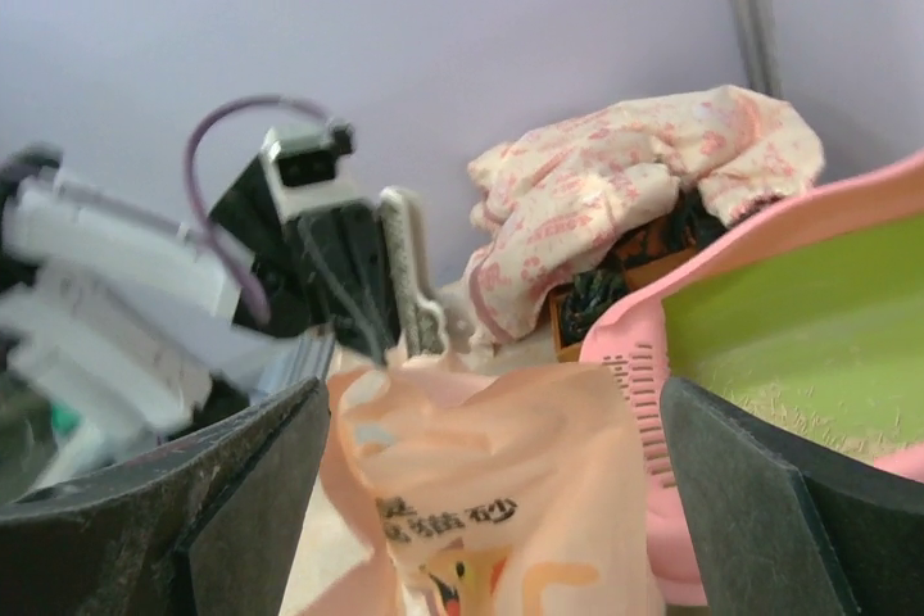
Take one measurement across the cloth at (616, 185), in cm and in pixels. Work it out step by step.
Actual size: about 39.7 cm
Edges: (467, 263), (780, 101)
Size in pixels = sqrt((780 - 467)^2 + (263 - 101)^2) = 352 px
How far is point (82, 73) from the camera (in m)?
0.68
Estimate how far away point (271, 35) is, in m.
0.67
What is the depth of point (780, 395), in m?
0.47
